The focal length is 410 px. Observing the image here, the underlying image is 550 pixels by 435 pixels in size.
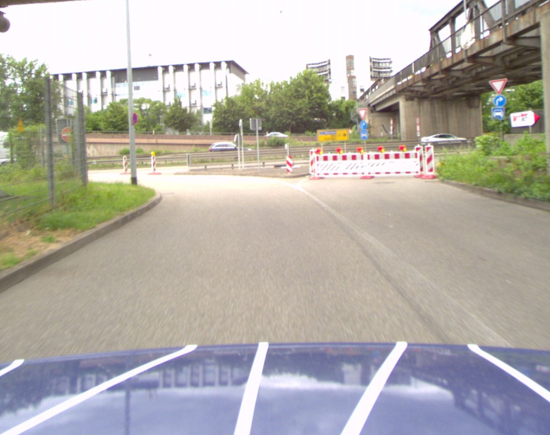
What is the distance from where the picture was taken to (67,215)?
27.2ft

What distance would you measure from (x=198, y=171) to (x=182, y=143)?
30574 millimetres

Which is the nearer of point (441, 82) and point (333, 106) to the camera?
point (441, 82)

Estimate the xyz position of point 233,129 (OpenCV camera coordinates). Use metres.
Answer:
(-7.14, -14.67, 66.44)

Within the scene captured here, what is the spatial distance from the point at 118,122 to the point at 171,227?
6370cm

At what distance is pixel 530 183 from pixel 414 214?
3836 millimetres

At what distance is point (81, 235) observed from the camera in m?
6.81

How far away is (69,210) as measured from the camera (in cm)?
852

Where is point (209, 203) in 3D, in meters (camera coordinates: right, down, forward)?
(-1.88, -0.43, 11.52)

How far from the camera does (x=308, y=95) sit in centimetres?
6776

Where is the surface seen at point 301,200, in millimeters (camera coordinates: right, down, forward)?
(718, -540, 12184)

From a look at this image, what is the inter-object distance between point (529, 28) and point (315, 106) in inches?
2050

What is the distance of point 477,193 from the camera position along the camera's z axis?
1073 centimetres

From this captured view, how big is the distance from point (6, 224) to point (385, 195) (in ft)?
32.4

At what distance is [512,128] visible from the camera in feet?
64.8

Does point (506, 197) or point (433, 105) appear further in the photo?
point (433, 105)

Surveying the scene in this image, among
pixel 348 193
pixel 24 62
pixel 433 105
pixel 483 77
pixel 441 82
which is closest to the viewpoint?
pixel 348 193

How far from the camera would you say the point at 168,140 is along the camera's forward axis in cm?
5515

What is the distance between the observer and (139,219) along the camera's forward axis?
8.70 metres

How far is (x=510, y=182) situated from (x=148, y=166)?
93.9 feet

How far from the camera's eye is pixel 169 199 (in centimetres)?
1297

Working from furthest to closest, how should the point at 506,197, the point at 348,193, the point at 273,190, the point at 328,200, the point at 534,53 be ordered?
the point at 534,53
the point at 273,190
the point at 348,193
the point at 328,200
the point at 506,197

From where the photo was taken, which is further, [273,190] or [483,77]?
[483,77]
